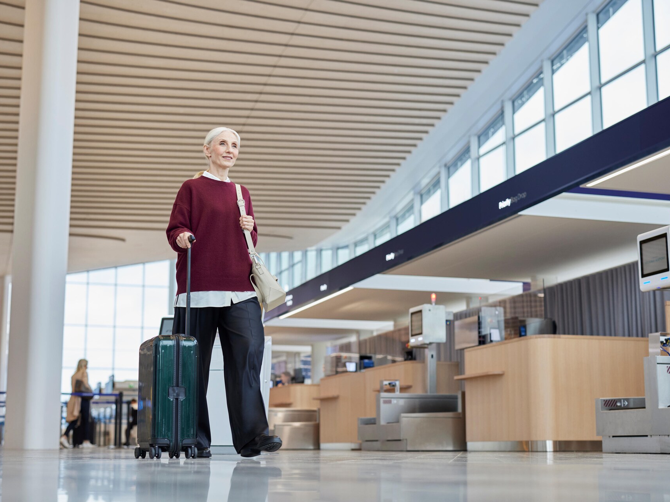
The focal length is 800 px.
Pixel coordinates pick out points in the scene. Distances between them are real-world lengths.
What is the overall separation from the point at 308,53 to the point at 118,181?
5.22 meters

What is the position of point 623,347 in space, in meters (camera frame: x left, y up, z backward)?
(-2.69, -0.90, -7.49)

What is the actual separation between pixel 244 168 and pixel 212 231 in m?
9.96

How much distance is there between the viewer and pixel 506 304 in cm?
1159

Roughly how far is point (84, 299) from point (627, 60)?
62.1 feet

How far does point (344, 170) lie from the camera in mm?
13832

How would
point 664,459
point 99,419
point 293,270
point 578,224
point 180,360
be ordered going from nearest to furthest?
point 180,360 → point 664,459 → point 578,224 → point 99,419 → point 293,270

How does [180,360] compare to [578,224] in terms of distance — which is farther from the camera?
[578,224]

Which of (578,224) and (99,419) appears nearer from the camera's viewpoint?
(578,224)

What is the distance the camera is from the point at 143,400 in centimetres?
338

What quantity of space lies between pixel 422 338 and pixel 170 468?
7.38 metres

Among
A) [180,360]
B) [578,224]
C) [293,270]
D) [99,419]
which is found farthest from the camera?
[293,270]

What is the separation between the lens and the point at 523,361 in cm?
741

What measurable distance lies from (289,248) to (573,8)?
9175mm

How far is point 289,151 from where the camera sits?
1296cm

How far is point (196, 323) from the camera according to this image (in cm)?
347

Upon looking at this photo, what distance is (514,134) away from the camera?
12.6 meters

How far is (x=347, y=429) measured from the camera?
41.1 feet

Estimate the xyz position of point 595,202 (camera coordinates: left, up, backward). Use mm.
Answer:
(-2625, 489, -8073)

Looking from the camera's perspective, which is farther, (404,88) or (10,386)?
(404,88)

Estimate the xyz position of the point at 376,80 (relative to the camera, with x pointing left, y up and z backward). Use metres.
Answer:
(-0.57, 2.32, -10.89)

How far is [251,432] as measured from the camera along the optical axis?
3.24 meters

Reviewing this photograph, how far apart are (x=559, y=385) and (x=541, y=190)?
1.79 metres
